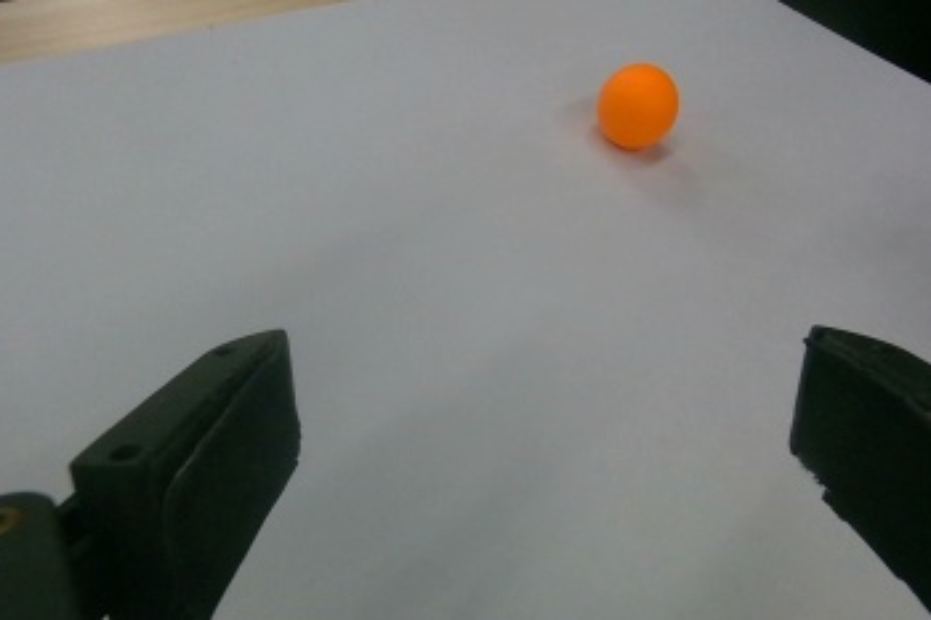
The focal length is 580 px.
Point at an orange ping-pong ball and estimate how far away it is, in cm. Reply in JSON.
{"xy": [637, 102], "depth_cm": 27.3}
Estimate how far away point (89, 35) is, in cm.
31.4
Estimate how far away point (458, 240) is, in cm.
23.9
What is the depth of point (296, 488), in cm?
16.8
